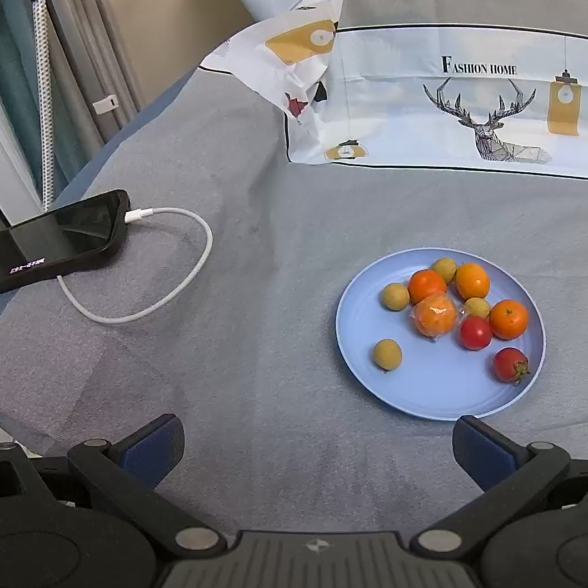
(1) To drag the black phone away from the plastic-wrapped orange @ x=436, y=312, should I pull it leftward in the picture?
Solution: yes
(2) Is the red tomato @ x=476, y=334 lost if only the right half of the frame is kept?
Solution: no
(3) If a robot told to pick up whichever of the plastic-wrapped orange @ x=436, y=312 or the black phone is on the right grabbed the wrong one, which did it grab?
Solution: the black phone
(4) Rejecting the object shown lower in the frame, which of the red tomato @ x=476, y=334 or the black phone would be chosen?
Solution: the black phone
